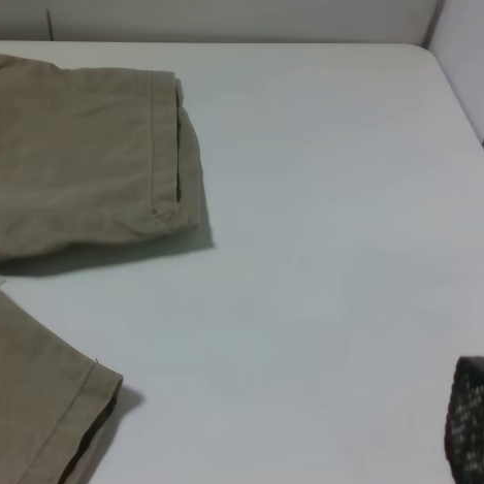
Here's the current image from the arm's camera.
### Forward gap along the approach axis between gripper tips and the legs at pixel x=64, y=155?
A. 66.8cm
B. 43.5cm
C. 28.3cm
B

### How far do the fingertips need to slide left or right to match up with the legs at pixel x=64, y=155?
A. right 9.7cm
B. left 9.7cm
B

